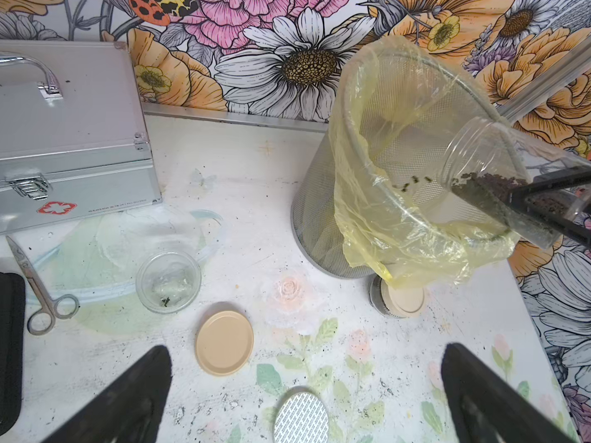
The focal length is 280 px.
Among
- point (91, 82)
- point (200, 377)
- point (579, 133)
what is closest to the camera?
point (91, 82)

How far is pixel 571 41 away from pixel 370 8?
0.474 m

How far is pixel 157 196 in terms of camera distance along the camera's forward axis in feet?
1.459

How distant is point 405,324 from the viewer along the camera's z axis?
524 millimetres

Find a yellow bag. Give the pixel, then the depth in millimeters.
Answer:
[374, 239], 293 millimeters

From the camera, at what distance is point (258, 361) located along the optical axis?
17.07 inches

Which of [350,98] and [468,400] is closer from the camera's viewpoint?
[468,400]

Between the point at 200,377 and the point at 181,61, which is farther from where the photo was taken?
the point at 181,61

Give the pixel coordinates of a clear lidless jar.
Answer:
[495, 164]

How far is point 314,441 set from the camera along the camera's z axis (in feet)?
1.351

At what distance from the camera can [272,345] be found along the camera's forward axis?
1.466 feet

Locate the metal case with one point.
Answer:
(28, 135)

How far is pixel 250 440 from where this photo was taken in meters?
0.397

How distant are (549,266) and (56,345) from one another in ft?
3.099

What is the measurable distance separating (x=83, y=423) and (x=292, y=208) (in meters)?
0.469

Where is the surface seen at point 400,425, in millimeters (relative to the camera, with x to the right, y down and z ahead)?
(169, 304, 460)

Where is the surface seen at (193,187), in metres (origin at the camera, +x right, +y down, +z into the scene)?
(-0.177, -0.058, 0.498)

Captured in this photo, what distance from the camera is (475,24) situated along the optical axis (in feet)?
1.572

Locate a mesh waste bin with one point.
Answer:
[314, 204]

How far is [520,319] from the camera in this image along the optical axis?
61.2 cm

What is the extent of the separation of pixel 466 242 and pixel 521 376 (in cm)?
50.4
